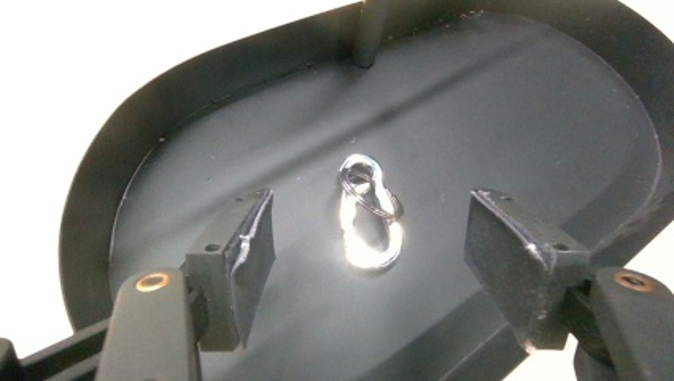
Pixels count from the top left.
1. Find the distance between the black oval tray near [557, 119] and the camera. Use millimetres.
191 mm.
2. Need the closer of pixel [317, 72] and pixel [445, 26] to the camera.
Pixel [317, 72].
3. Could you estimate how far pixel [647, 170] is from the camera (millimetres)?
184 mm.
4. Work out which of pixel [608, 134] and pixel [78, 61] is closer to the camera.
Pixel [78, 61].
